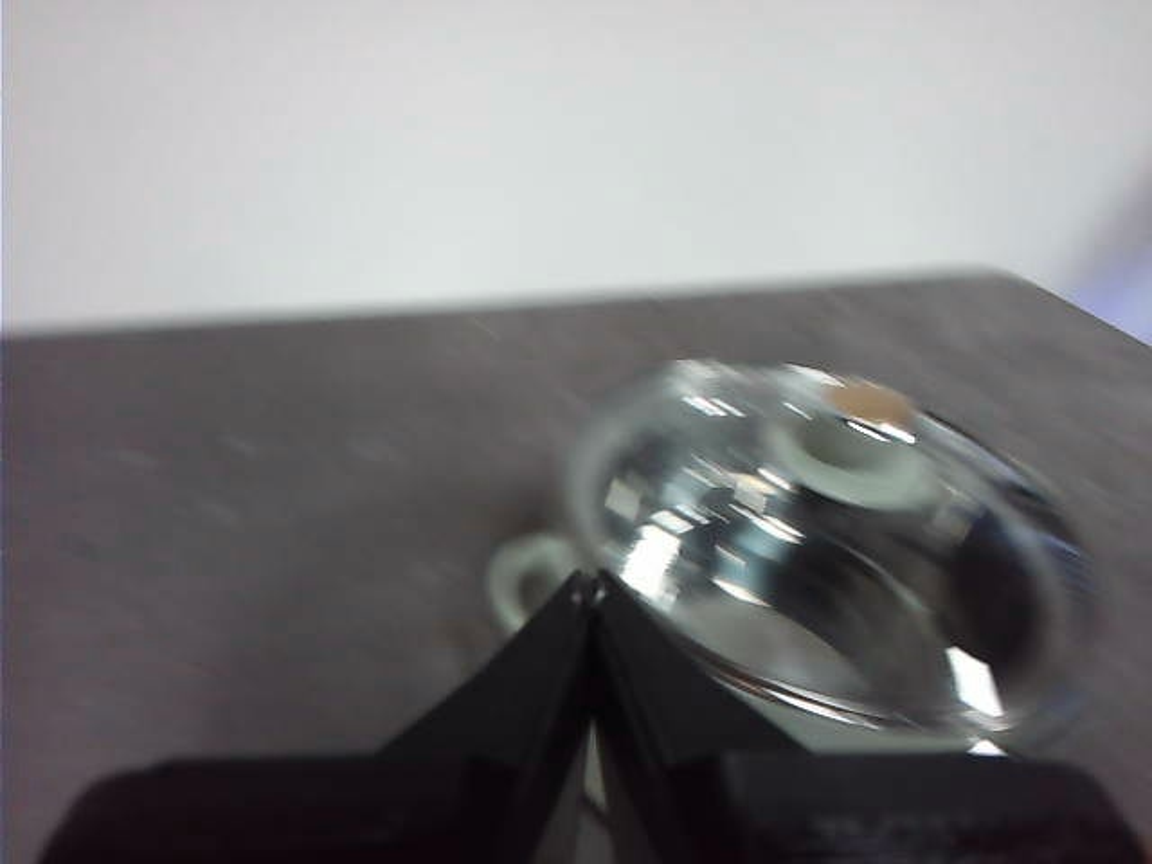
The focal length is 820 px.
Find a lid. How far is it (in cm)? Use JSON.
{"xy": [857, 566], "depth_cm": 47.1}
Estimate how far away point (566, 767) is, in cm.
10.5
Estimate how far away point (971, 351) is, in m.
0.849
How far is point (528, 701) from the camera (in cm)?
8.9
